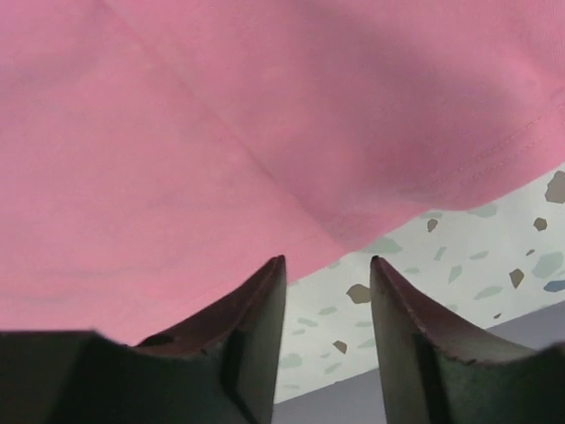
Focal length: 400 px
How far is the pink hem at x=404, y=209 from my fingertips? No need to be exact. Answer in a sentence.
The pink hem at x=404, y=209 lies roughly 5 centimetres from the fingertips.
